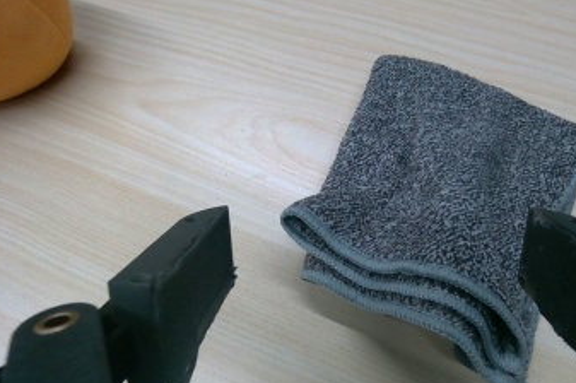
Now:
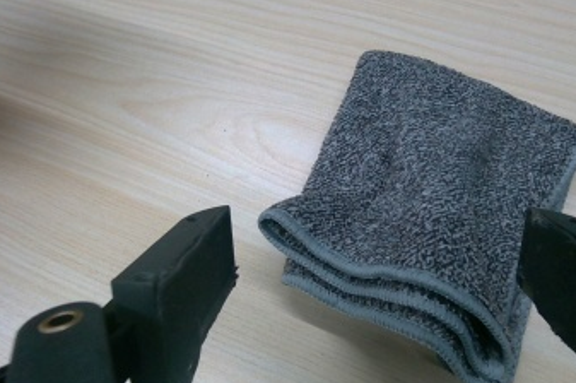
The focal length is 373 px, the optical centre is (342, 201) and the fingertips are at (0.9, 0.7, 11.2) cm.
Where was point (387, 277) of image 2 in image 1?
[407, 272]
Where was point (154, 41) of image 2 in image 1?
[171, 44]
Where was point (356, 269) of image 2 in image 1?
[376, 265]
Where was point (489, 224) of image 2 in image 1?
[502, 224]
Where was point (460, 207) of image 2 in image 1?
[477, 206]
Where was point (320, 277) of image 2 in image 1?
[340, 273]
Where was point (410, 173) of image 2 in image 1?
[427, 173]
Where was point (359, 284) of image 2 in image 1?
[379, 279]
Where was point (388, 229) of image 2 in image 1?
[407, 227]
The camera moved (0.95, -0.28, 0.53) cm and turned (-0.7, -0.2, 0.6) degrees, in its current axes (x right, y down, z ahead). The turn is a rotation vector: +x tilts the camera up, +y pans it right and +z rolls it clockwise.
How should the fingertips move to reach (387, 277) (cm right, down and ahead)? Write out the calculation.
Match in image 1: (407, 272)
Lens distortion: small
Without the rotation = (407, 272) rotated by (0.7, 0.2, -0.6) degrees = (409, 267)
Parallax in x = 409 - 387 = 22 px
Pixels from centre = 409 - 342 = 67 px
Depth = (focal length × move right - pixels from centre × move ahead) / parallax = (373 × 0.95 - 67 × 0.53) / 22 = (354.35 - 35.51) / 22 = 318.84 / 22 = 14.5 cm
Right of the camera = (x - centre x) × depth / focal length = (387 - 342) × 14.5 / 373 = 1.7 cm
Down from the camera = (y - centre y) × depth / focal length = (277 - 201) × 14.5 / 373 = 3.0 cm
Offset = (right, down, depth) - fingertips = (1.7, 3.0, 14.5) - (0.9, 0.7, 11.2) = (0.8, 2.3, 3.3) cm
If I closed now, would that point be between the fingertips? no
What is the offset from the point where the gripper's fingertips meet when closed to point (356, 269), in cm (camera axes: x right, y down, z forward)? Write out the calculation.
Match in image 1: (376, 265)
Lens distortion: small
Without the rotation = (376, 265) rotated by (0.7, 0.2, -0.6) degrees = (378, 260)
Parallax in x = 378 - 356 = 22 px
Pixels from centre = 378 - 342 = 36 px
Depth = (focal length × move right - pixels from centre × move ahead) / parallax = (373 × 0.95 - 36 × 0.53) / 22 = (354.35 - 19.08) / 22 = 335.27 / 22 = 15.2 cm
Right of the camera = (x - centre x) × depth / focal length = (356 - 342) × 15.2 / 373 = 0.6 cm
Down from the camera = (y - centre y) × depth / focal length = (269 - 201) × 15.2 / 373 = 2.8 cm
Offset = (right, down, depth) - fingertips = (0.6, 2.8, 15.2) - (0.9, 0.7, 11.2) = (-0.3, 2.1, 4.0) cm
If I closed now, would that point be between the fingertips? no
